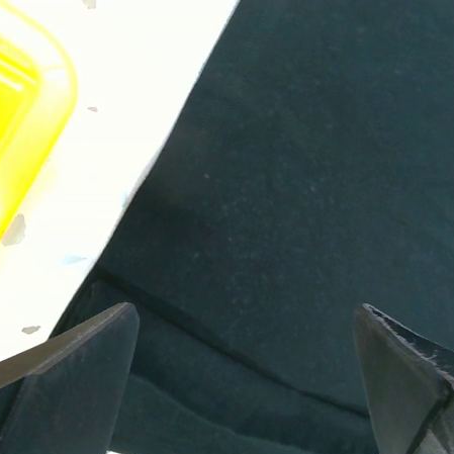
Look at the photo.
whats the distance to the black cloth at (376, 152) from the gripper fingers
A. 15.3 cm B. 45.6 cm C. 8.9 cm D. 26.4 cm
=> A. 15.3 cm
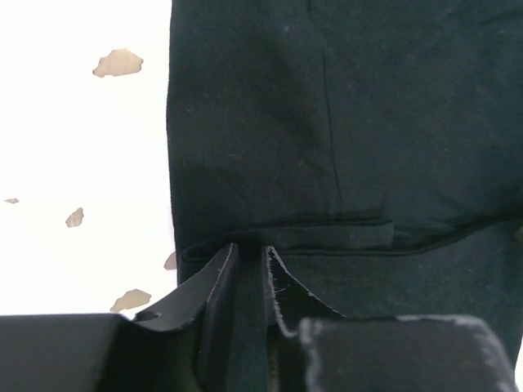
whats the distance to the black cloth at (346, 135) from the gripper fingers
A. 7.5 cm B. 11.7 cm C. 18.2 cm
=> A. 7.5 cm
